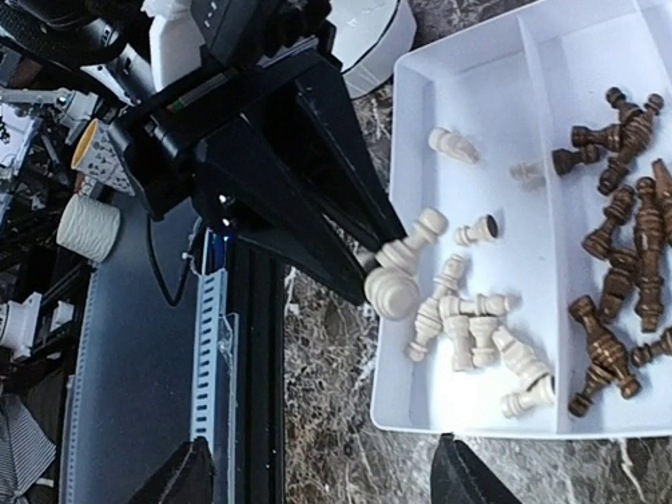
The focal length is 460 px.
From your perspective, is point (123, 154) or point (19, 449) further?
point (19, 449)

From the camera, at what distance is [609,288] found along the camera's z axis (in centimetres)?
20.1

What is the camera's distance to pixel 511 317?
24.6 cm

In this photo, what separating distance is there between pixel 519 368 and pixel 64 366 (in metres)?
0.777

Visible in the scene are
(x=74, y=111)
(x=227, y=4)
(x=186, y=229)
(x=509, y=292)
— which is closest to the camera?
(x=227, y=4)

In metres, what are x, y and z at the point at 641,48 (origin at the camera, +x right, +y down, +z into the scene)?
(0.198, -0.127, 0.229)

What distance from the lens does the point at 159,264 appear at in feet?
1.825

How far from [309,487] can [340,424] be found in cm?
5.4

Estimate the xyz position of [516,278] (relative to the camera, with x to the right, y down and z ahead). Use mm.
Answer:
(104, 16, 252)

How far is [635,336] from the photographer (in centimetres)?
19.5

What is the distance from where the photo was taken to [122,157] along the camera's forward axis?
0.143 metres

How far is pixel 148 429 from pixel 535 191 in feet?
1.468

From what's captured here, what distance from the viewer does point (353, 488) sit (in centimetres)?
27.6

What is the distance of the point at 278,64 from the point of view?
0.159m

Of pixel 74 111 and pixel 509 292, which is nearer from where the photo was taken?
pixel 509 292

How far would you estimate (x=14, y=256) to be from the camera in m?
2.839

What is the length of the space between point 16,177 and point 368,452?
3465 mm

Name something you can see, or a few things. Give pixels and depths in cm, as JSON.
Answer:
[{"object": "tray", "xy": [533, 58], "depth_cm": 26.9}, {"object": "dark chessmen", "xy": [633, 258], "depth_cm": 19.6}, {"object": "held pale chessman", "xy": [394, 285], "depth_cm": 14.9}]
